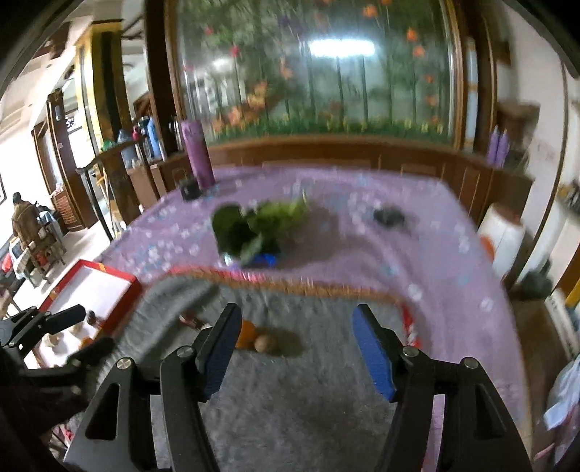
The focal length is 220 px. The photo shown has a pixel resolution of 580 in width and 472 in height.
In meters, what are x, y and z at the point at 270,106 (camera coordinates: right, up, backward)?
(-0.158, 0.881, -1.170)

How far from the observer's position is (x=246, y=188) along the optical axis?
0.599m

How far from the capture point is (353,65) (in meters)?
0.925

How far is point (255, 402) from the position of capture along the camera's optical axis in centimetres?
18.2

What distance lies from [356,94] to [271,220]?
1.170 metres

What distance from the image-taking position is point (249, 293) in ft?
0.958

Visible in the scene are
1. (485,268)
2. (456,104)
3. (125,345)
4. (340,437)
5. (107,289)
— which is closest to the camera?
(340,437)

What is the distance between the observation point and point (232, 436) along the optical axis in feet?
0.494

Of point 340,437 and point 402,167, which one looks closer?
point 340,437

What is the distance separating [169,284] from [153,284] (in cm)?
4.0

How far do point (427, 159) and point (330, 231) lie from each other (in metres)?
1.118

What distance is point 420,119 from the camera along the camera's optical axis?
39.87 inches

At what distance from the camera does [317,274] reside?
317mm

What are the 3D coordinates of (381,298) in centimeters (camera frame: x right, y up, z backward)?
(10.4, -5.8, -25.2)

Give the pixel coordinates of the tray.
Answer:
(91, 291)

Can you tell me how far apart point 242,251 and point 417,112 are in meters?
1.324

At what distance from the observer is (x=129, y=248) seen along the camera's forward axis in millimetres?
427

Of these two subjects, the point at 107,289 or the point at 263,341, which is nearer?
the point at 263,341
